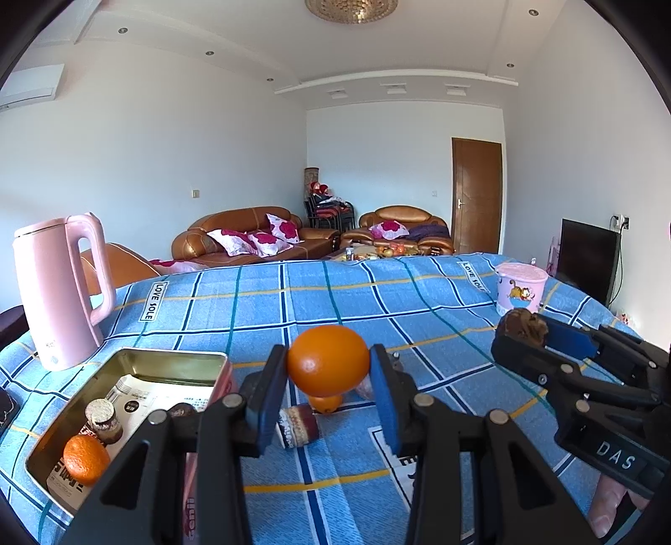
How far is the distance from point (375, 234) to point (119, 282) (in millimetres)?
3070

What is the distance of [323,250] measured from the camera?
3165 mm

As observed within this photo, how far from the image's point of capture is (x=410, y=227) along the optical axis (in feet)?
11.54

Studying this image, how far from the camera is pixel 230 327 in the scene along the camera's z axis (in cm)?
34.6

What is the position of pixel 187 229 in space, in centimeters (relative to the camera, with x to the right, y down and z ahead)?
(-147.9, -59.8, 236.9)

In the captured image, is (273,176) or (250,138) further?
(273,176)

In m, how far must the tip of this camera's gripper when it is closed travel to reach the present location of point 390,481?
0.11

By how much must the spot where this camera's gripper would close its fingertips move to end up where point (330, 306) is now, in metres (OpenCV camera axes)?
(0.003, -0.004, 0.260)

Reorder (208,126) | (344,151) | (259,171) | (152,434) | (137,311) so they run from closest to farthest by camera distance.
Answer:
(152,434)
(137,311)
(208,126)
(259,171)
(344,151)

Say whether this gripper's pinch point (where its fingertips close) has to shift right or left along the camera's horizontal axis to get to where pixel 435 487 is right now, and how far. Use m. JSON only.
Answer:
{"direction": "right", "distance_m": 0.026}

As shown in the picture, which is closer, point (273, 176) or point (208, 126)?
point (208, 126)

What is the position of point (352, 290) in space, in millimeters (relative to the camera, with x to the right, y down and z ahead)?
(41, 7, 429)

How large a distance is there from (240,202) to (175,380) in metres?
3.21

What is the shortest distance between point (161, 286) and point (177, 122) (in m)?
2.63

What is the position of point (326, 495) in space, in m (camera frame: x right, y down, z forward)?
(-0.001, 0.143, 0.132)

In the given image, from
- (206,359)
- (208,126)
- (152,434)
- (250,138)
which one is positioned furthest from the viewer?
(250,138)

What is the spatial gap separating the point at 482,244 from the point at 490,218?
48.5cm

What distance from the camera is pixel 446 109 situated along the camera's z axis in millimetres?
3200

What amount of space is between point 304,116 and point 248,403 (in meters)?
5.04

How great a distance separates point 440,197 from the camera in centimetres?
373.6

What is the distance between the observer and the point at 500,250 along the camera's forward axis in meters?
3.64

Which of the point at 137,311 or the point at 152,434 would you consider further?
the point at 137,311

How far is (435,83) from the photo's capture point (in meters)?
2.60

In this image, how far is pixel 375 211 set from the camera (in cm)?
390.7

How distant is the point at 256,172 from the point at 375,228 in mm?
1829

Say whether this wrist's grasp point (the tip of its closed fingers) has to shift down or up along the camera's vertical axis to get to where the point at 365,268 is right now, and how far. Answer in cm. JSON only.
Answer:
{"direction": "up", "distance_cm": 6.9}

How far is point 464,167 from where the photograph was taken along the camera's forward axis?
3.46 metres
